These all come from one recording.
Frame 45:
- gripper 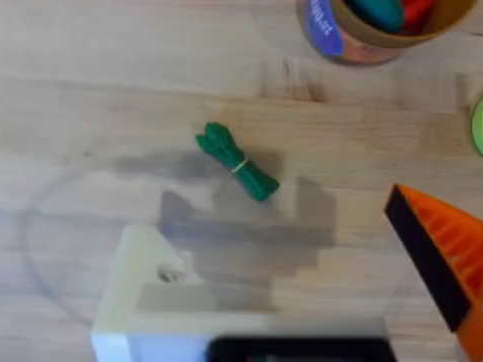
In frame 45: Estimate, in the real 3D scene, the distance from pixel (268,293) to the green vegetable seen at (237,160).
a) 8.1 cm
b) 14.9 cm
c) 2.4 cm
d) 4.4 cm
b
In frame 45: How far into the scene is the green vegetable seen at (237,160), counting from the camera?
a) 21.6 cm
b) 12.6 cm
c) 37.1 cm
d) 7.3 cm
c
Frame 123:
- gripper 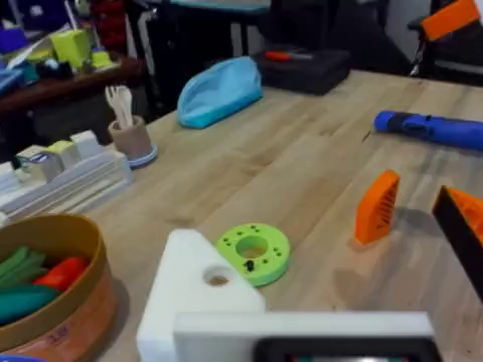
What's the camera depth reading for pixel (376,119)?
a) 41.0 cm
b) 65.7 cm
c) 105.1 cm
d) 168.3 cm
b
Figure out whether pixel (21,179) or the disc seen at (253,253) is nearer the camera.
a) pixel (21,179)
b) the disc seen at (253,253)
b
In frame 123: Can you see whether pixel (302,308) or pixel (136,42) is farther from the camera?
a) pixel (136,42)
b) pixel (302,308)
a
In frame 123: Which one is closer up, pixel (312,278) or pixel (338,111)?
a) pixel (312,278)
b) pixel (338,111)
a
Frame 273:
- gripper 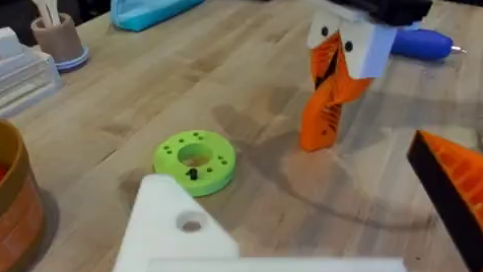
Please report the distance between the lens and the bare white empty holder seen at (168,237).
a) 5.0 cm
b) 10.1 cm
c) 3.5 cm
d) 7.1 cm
b
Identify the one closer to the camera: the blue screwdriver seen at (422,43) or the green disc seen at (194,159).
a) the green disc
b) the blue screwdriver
a
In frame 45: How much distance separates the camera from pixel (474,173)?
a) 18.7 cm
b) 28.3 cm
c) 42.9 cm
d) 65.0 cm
c
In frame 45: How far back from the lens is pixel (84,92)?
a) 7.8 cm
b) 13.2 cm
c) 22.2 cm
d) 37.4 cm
d
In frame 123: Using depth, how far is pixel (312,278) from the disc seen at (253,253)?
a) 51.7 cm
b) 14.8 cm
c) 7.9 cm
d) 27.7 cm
c
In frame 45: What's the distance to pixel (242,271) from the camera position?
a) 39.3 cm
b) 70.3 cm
a
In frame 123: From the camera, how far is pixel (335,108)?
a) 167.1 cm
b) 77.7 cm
b
